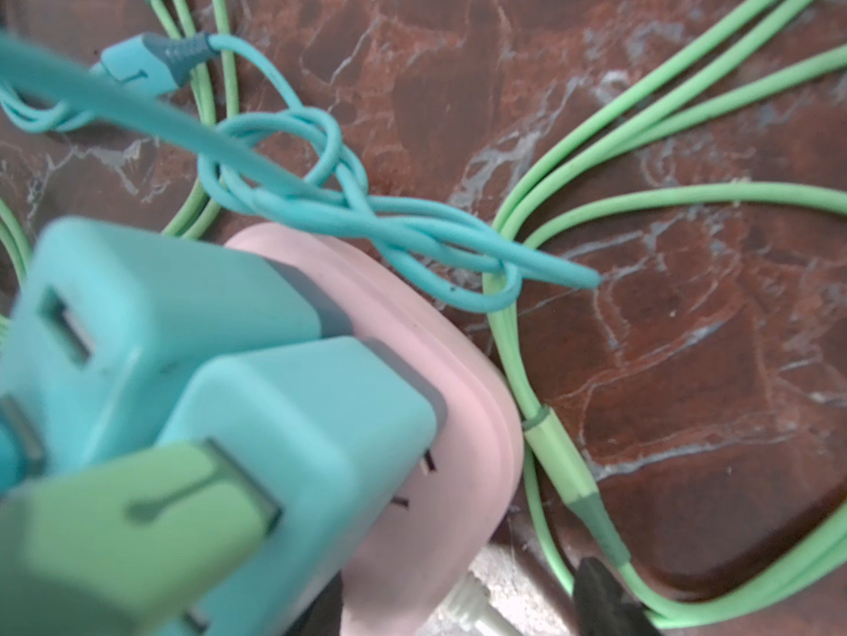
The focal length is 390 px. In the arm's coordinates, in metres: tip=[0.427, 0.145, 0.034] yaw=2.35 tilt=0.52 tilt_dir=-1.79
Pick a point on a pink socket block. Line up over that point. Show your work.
Pink socket block: pixel (420, 547)
Where the gripper would land: (449, 574)
Error right in the image: about -0.005 m
Error up in the image: about 0.009 m
Image right, in the arm's axes = (cos(yaw), sin(yaw)) = (cos(2.35), sin(2.35)) = (-0.703, 0.711)
Image up, in the arm's axes = (-sin(yaw), cos(yaw)) = (-0.711, -0.703)
Move = error right * image right + error up * image up = -0.005 * (-0.703, 0.711) + 0.009 * (-0.711, -0.703) = (-0.003, -0.010) m
New position = tip + move = (0.427, 0.145) + (-0.003, -0.010) = (0.424, 0.135) m
Distance to move = sqrt((-0.003)^2 + (-0.010)^2) = 0.010 m
Lined up already (within 0.02 m)? 0.010 < 0.02, so yes
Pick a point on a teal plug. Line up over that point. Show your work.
Teal plug: pixel (134, 303)
Where the gripper would land: (449, 574)
Error right in the image: about -0.025 m
Error up in the image: about 0.059 m
Image right, in the arm's axes = (cos(yaw), sin(yaw)) = (cos(2.35), sin(2.35)) = (-0.703, 0.711)
Image up, in the arm's axes = (-sin(yaw), cos(yaw)) = (-0.711, -0.703)
Move = error right * image right + error up * image up = -0.025 * (-0.703, 0.711) + 0.059 * (-0.711, -0.703) = (-0.024, -0.059) m
New position = tip + move = (0.427, 0.145) + (-0.024, -0.059) = (0.403, 0.086) m
Distance to move = sqrt((-0.024)^2 + (-0.059)^2) = 0.064 m
Lined up already (within 0.02 m)? 0.064 >= 0.02, so no
